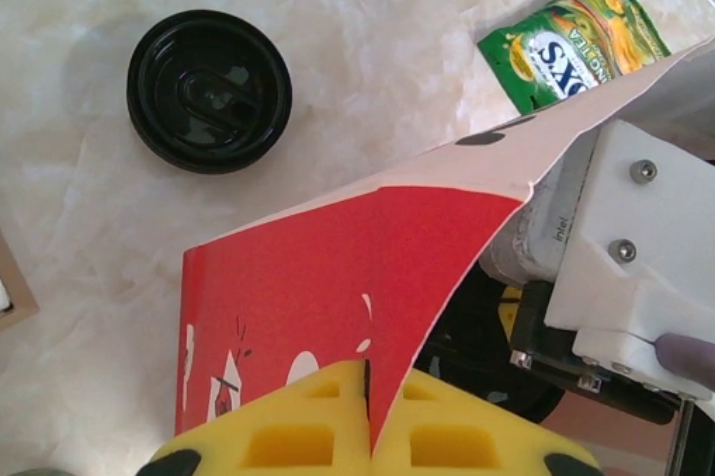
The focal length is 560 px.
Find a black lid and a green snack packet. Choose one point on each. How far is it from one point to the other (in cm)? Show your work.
Black lid: at (207, 77), depth ≈ 32.1 cm
Green snack packet: at (592, 35), depth ≈ 43.0 cm
Gap in the image plane ≈ 27.4 cm
Depth gap = 43.0 - 32.1 = 10.9 cm
Distance = √(gap in the image plane² + depth gap²) = √(27.4² + 10.9²) = 29.5 cm
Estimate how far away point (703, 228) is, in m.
0.125
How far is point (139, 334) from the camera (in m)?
0.302
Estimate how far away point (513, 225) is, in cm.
12.8
